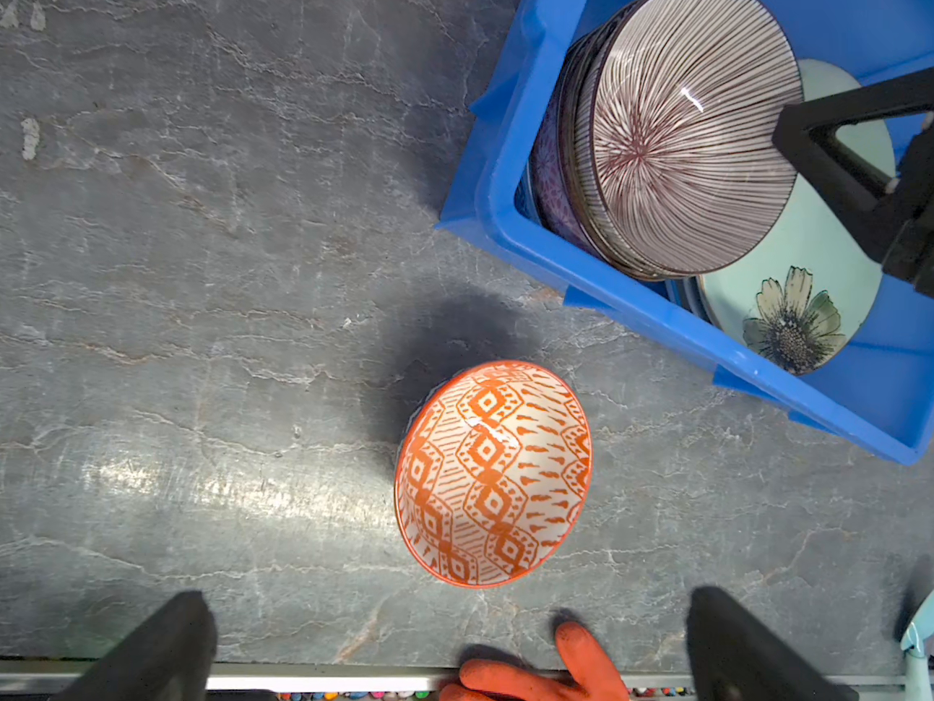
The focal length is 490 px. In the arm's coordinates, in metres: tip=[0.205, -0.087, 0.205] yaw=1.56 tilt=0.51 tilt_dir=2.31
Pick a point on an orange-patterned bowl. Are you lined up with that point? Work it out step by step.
Orange-patterned bowl: at (495, 460)
Where the gripper would land: (300, 399)
Gap right in the picture ≈ 0.118 m
Gap up in the picture ≈ -0.046 m
Picture right, in the arm's axes = (cos(yaw), sin(yaw)) = (cos(1.56), sin(1.56)) = (0.011, 1.000)
Picture up, in the arm's axes = (-sin(yaw), cos(yaw)) = (-1.000, 0.011)
Move = gap right * picture right + gap up * picture up = 0.118 * (0.011, 1.000) + (-0.046) * (-1.000, 0.011) = (0.047, 0.117) m
Goal = tip + move = (0.205, -0.087) + (0.047, 0.117) = (0.252, 0.030) m
Length of the move = sqrt(0.047^2 + 0.117^2) = 0.126 m
Lined up (within 0.02 m)? 0.126 >= 0.02, so no
